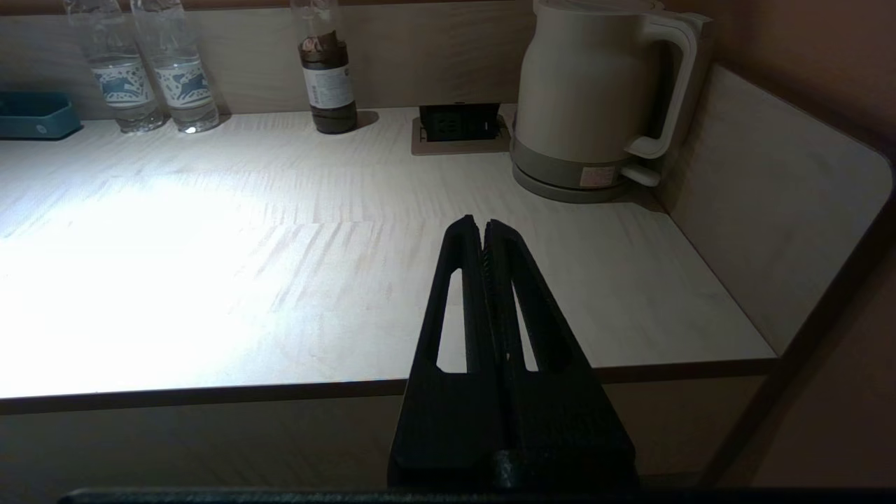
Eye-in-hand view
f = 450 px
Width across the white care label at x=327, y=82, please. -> approximately 60 mm
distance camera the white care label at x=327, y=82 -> approximately 608 mm
